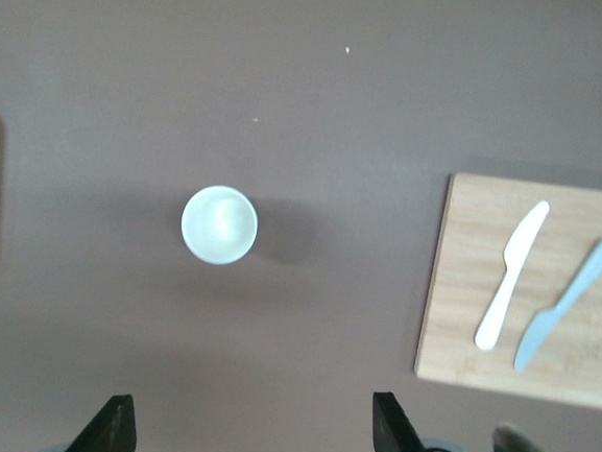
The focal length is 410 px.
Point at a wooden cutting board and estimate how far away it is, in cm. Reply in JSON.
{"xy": [466, 314], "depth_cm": 45.7}
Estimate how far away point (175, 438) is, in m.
0.520
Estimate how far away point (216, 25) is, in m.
0.454
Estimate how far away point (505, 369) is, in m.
0.460
